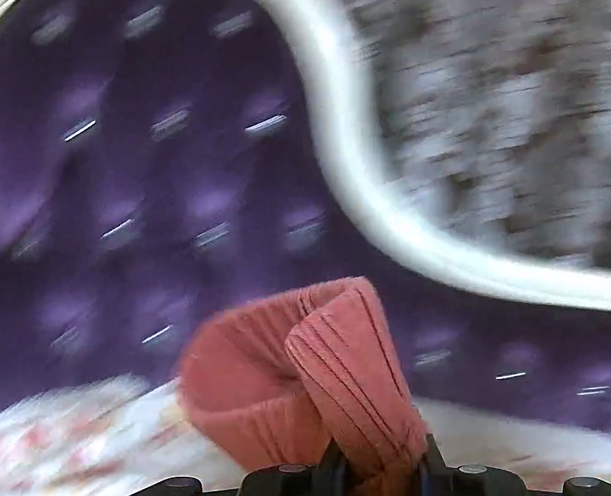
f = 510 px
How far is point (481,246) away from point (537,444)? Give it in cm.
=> 25.4 centimeters
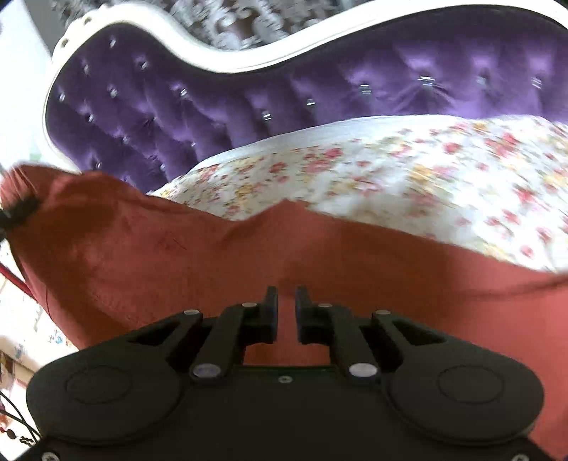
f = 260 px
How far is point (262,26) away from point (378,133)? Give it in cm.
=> 34.1 centimeters
